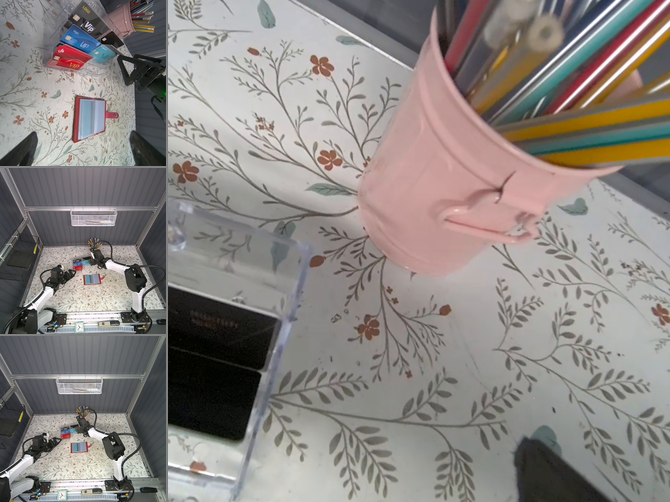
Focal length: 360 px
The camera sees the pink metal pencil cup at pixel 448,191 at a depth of 0.164 meters.
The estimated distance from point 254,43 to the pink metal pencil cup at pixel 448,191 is 0.190 meters.
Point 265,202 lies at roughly 0.207 meters from the camera.
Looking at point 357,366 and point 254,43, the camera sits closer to point 357,366.
